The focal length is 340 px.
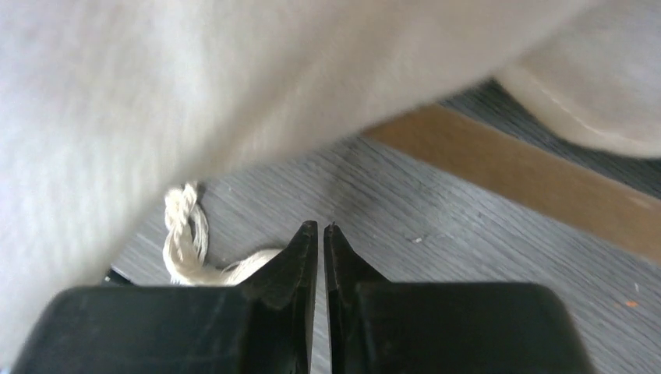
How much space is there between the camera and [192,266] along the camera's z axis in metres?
0.182

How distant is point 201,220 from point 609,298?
201 mm

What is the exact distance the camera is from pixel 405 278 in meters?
0.168

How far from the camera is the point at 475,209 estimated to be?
0.154 metres

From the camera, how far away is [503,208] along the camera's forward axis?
15.2 centimetres

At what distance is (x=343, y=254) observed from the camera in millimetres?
104

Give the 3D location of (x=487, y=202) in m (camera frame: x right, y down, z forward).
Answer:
(0.073, 0.005, 0.152)

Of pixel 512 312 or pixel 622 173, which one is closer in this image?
pixel 512 312

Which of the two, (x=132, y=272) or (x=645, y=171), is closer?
(x=645, y=171)

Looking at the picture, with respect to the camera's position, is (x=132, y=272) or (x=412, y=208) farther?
(x=132, y=272)

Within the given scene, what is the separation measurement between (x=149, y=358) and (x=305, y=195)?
0.134 metres

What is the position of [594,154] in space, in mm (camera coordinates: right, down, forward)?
(114, -16, 141)

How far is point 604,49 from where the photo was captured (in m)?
0.125

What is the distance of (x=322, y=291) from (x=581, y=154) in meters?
0.134

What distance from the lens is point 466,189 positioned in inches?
6.01

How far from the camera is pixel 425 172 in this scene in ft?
0.501

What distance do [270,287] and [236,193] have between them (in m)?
0.096

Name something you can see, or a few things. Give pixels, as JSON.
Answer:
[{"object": "knotted white cord", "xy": [183, 234]}]
